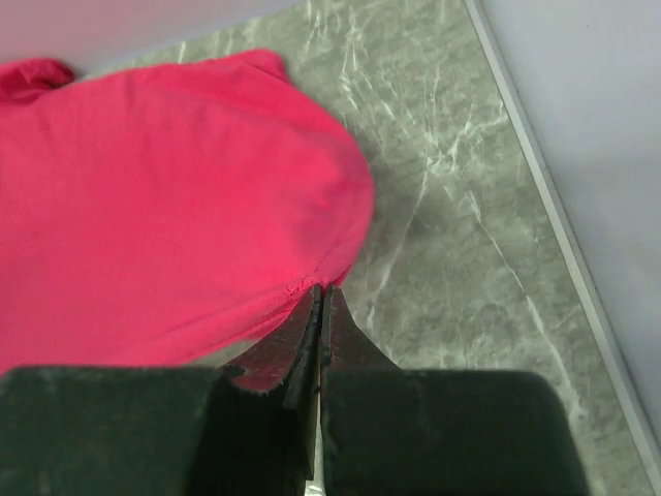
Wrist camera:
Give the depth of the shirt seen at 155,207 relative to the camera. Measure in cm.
It's roughly 41.7 centimeters from the lens.
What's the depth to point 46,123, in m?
I'd estimate 0.468 meters.
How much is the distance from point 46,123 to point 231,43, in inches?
It comes to 9.2 inches.
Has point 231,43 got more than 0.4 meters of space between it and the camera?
yep
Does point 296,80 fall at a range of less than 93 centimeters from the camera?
yep
